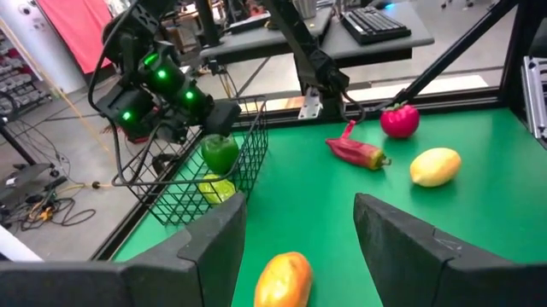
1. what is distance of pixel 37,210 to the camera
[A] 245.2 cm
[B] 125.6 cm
A
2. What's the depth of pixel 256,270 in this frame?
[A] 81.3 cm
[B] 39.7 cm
B
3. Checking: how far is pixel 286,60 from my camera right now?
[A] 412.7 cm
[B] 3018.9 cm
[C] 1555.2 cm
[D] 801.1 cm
A
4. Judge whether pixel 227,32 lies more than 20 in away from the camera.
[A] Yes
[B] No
A
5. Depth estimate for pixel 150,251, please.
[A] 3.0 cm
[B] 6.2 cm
B
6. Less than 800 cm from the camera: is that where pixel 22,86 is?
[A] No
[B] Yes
B
